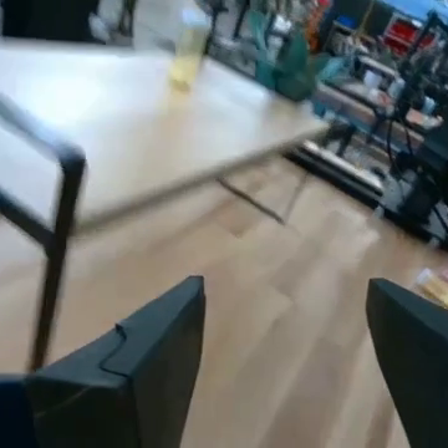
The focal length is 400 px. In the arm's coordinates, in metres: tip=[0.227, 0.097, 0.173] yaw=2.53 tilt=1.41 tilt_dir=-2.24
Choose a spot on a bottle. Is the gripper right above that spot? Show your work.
Bottle: pixel (196, 20)
Spot straight below the gripper: below the picture
Offset right in the picture ≈ -0.082 m
Offset up in the picture ≈ 0.317 m
Picture right, in the arm's axes = (cos(yaw), sin(yaw)) = (cos(2.53), sin(2.53)) = (-0.819, 0.574)
Picture up, in the arm's axes = (-sin(yaw), cos(yaw)) = (-0.574, -0.819)
Move = offset right · picture right + offset up · picture up = -0.082 · (-0.819, 0.574) + 0.317 · (-0.574, -0.819) = (-0.115, -0.307) m
Target = tip + move = (0.227, 0.097) + (-0.115, -0.307) = (0.112, -0.210) m
Length of the move = √((-0.115)² + (-0.307)²) = 0.328 m
Lined up (within 0.02 m)? 0.328 ≥ 0.02, so no
